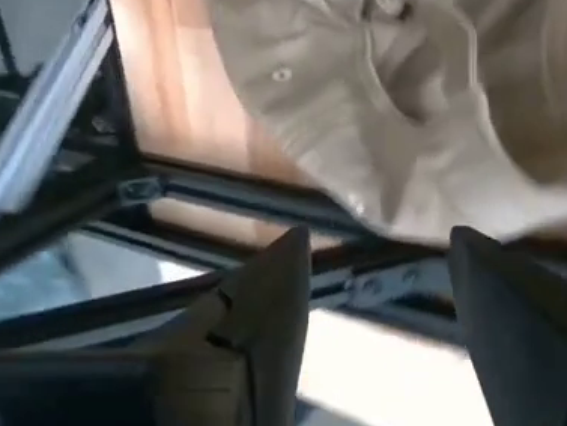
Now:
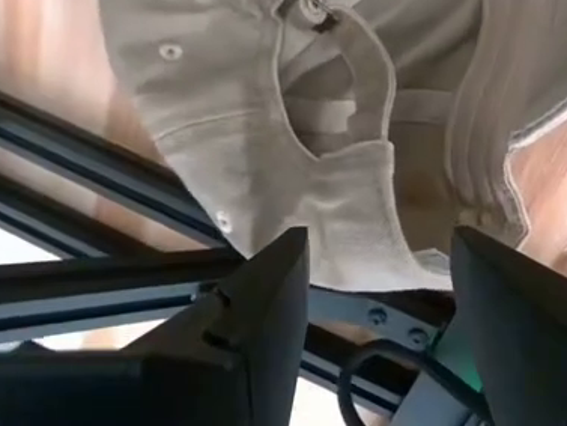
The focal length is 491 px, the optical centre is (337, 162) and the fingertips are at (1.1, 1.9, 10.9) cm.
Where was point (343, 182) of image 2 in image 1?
[448, 138]
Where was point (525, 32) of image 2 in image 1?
out of view
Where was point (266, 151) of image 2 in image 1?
[379, 133]
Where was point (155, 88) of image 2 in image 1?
[276, 105]
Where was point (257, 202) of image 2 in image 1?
[381, 177]
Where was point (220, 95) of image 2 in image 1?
[328, 96]
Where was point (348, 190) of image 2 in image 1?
[454, 143]
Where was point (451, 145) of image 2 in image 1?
[551, 84]
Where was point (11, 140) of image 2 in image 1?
[182, 192]
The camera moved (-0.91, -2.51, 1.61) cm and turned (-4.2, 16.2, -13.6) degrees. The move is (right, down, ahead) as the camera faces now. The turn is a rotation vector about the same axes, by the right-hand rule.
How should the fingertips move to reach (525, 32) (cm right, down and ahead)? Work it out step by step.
Match in image 1: out of view, so can't triangulate
Depth by eye ≈ 17.5 cm
Right of the camera = (x - centre x) * depth / focal length = (525 - 337) * 17.5 / 491 = 6.7 cm
Down from the camera = (y - centre y) * depth / focal length = (32 - 162) * 17.5 / 491 = -4.6 cm
Offset = (right, down, depth) - fingertips = (6.7, -4.6, 17.5) - (1.1, 1.9, 10.9) = (5.6, -6.5, 6.6) cm
Would closing now pinch that exact spot? no
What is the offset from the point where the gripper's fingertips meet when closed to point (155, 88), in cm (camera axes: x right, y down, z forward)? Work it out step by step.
Match in image 1: (276, 105)
Lens distortion: small
With the camera's turn undone = (276, 105) rotated by (4.2, -16.2, 13.6) degrees = (147, 31)
Shift in y = 31 - 88 = -57 px
Pixels from centre = 31 - 162 = -131 px
Depth = (focal length * move down - pixels from centre * move ahead) / shift = (491 * (-2.51) - (-131) * 1.61) / (-57) = (-1232.41 - (-210.91)) / (-57) = -1021.5 / (-57) = 17.9 cm
Right of the camera = (x - centre x) * depth / focal length = (155 - 337) * 17.9 / 491 = -6.6 cm
Down from the camera = (y - centre y) * depth / focal length = (88 - 162) * 17.9 / 491 = -2.7 cm
Offset = (right, down, depth) - fingertips = (-6.6, -2.7, 17.9) - (1.1, 1.9, 10.9) = (-7.7, -4.6, 7.0) cm
Would closing now pinch that exact spot? no
